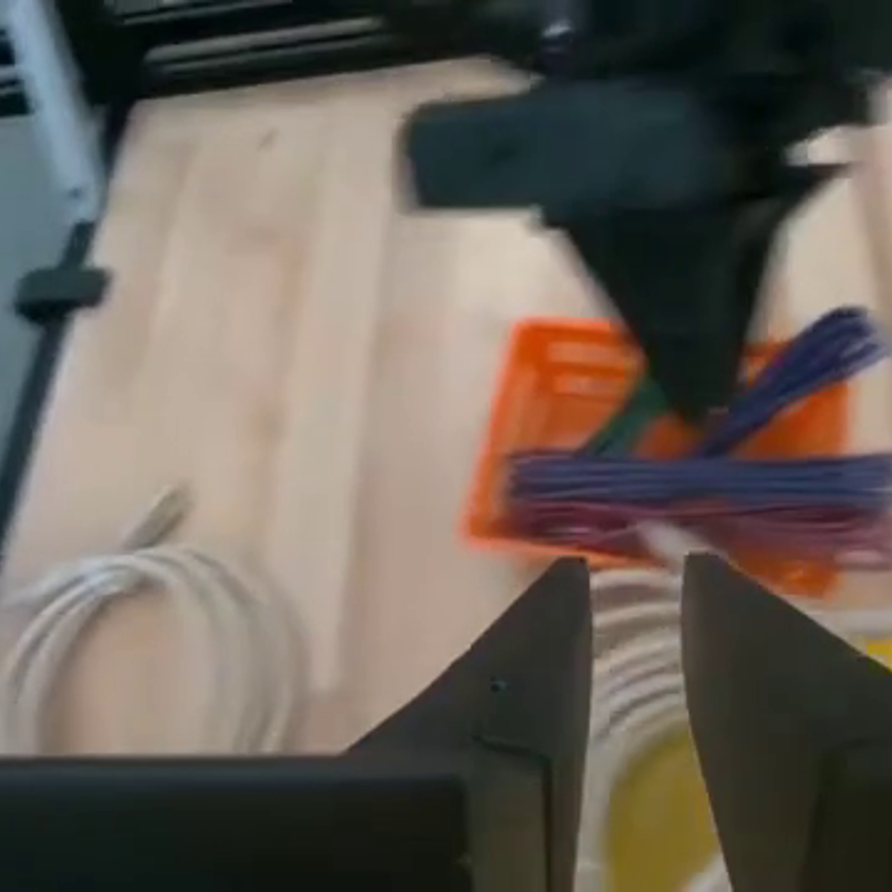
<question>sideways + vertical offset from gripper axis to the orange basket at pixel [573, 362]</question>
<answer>left 0.006 m, down 0.041 m</answer>
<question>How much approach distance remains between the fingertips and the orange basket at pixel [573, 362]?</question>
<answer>approximately 0.284 m</answer>
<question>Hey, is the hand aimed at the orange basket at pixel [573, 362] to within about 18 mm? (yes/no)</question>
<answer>no</answer>
